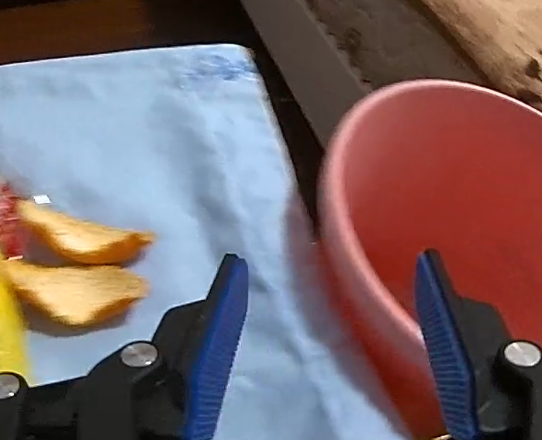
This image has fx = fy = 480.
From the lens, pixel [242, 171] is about 27.1 cm away.
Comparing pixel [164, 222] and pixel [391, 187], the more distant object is pixel [391, 187].
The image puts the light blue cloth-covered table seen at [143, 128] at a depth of 28.2 cm.
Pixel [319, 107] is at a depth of 81.4 cm.
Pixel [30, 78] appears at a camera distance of 28.0 cm.
